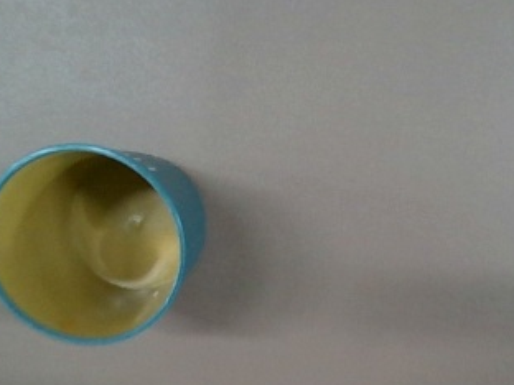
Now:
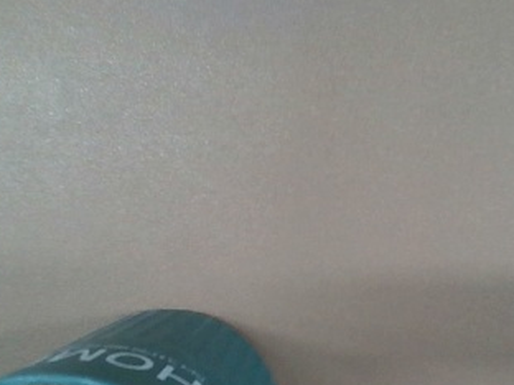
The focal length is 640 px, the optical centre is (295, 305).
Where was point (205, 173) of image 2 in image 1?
[161, 65]
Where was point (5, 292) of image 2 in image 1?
[29, 138]
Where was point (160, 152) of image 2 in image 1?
[133, 50]
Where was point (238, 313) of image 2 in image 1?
[180, 158]
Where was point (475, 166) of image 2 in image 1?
[330, 69]
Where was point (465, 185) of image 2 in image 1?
[323, 81]
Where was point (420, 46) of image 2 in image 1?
out of view
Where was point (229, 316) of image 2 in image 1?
[175, 160]
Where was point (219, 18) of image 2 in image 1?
out of view
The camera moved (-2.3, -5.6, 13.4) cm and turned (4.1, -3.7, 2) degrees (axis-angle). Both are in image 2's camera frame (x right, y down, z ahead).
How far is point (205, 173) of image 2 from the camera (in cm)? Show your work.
Match in image 1: (161, 65)
Lens distortion: small
Without the rotation = (161, 65) rotated by (-4.1, 3.7, -2) degrees = (199, 122)
Disparity in y = 122 - 173 = -51 px
Pixels from centre = 122 - 305 = -183 px
Depth = (focal length * move down - pixels from centre * move ahead) / disparity = (640 * (-5.6) - (-183) * 13.4) / (-51) = (-3584 - (-2452.2)) / (-51) = -1131.8 / (-51) = 22.2 cm
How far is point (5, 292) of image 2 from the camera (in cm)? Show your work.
Match in image 1: (29, 138)
Lens distortion: small
Without the rotation = (29, 138) rotated by (-4.1, 3.7, -2) degrees = (75, 198)
Disparity in y = 198 - 292 = -94 px
Pixels from centre = 198 - 305 = -107 px
Depth = (focal length * move down - pixels from centre * move ahead) / disparity = (640 * (-5.6) - (-107) * 13.4) / (-94) = (-3584 - (-1433.8)) / (-94) = -2150.2 / (-94) = 22.9 cm
